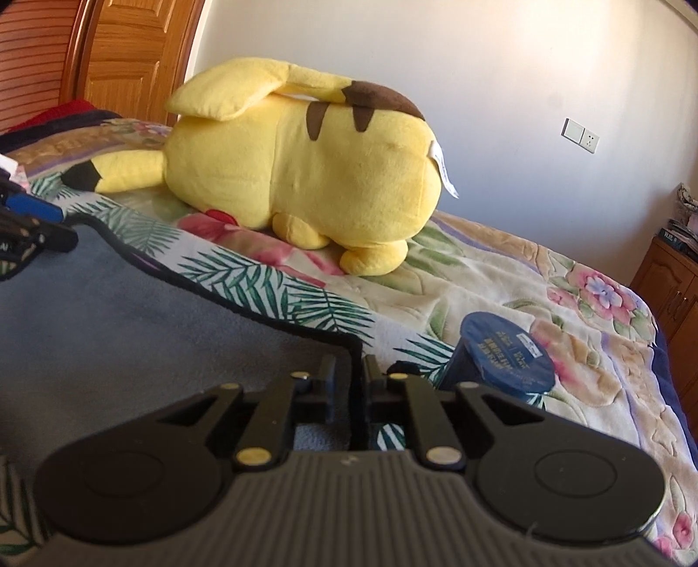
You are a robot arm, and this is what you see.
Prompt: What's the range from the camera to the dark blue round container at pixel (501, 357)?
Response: 0.162 metres.

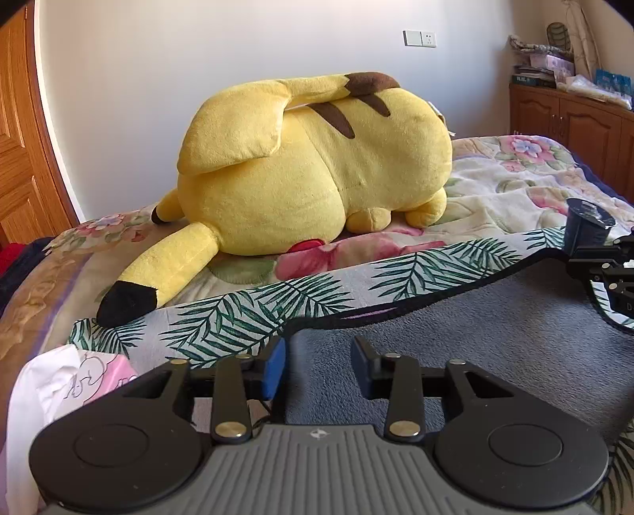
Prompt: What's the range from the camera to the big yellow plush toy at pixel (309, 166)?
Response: 0.327 metres.

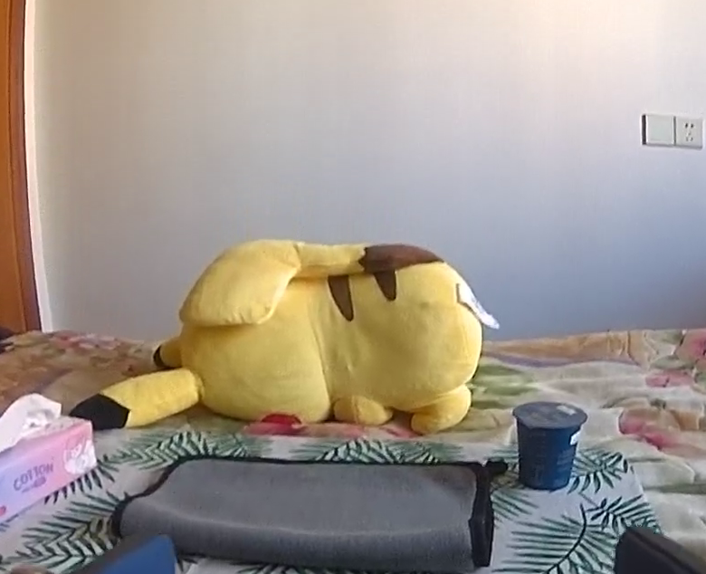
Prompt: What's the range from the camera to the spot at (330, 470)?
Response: 0.605 metres.

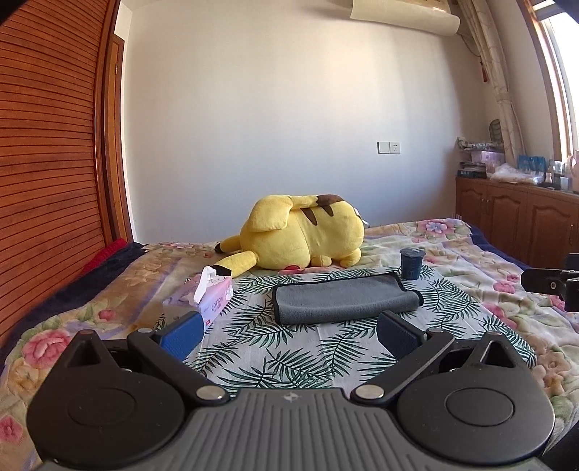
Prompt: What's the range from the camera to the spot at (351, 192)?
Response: 1.790 metres.

